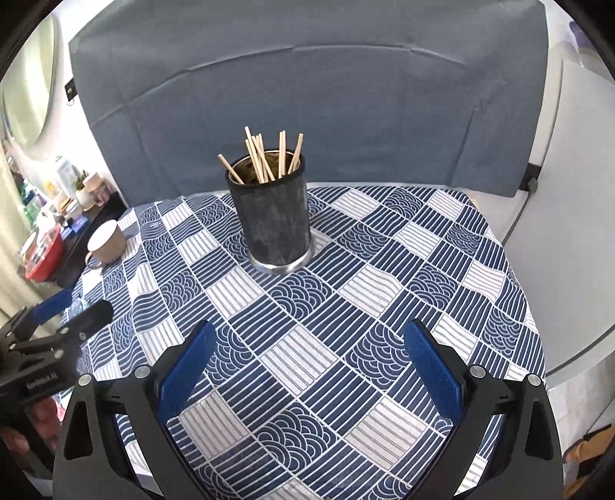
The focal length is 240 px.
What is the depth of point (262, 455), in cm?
20.1
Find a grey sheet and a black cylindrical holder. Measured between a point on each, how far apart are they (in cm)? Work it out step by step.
Grey sheet: pixel (396, 90), depth ≈ 34.3 cm
Black cylindrical holder: pixel (272, 210), depth ≈ 29.1 cm
Difference across the image ≈ 33.2 cm
Depth difference = 34.3 - 29.1 = 5.2 cm
Straight-line distance = √(difference across the image² + depth difference²) = √(33.2² + 5.2²) = 33.6 cm
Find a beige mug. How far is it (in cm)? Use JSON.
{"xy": [107, 242], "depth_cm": 39.0}
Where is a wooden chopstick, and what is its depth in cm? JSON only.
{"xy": [235, 174], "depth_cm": 29.8}
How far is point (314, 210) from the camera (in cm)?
47.7
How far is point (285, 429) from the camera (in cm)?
22.4
